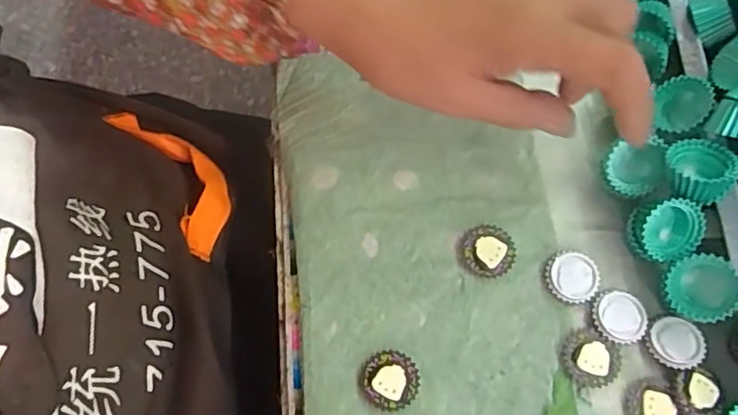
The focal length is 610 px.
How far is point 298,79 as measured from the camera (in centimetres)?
36.1

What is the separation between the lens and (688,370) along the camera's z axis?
30.0cm

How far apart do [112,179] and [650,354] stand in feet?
0.985

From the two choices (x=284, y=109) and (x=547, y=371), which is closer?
(x=547, y=371)

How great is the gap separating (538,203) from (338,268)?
0.379 ft

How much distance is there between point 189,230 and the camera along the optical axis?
370 mm

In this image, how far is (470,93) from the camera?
0.279m

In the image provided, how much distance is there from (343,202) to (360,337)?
2.91 inches

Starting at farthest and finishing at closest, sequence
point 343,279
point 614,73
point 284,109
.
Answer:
point 284,109, point 343,279, point 614,73

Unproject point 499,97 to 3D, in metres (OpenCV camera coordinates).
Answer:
(0.061, -0.051, 0.283)

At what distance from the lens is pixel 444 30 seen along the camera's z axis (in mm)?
265

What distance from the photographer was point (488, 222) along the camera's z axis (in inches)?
13.11

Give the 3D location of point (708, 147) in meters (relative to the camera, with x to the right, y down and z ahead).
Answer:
(0.170, -0.030, 0.305)

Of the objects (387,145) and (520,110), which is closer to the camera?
(520,110)

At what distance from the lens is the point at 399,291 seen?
32.3 centimetres

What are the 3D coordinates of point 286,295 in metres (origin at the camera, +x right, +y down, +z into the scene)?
(-0.045, 0.047, 0.328)

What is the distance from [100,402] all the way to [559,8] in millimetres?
266

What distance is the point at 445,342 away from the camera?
314 millimetres

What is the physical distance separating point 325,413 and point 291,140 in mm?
151

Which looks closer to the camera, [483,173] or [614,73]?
[614,73]

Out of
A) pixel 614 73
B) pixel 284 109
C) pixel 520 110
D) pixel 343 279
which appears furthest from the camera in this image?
pixel 284 109

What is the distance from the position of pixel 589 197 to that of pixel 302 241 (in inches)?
6.34

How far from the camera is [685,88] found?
0.329 m
